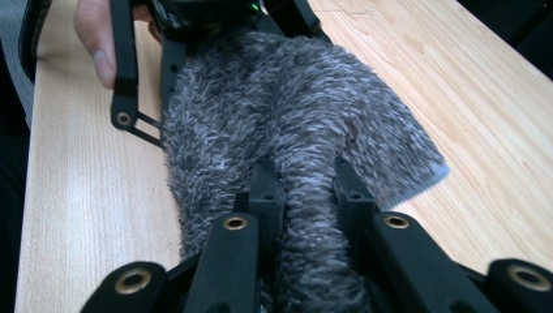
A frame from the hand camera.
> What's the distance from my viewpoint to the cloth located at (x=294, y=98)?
10.9 cm.
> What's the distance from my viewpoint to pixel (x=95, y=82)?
23.3 cm.
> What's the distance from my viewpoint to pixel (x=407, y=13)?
42.3 cm.
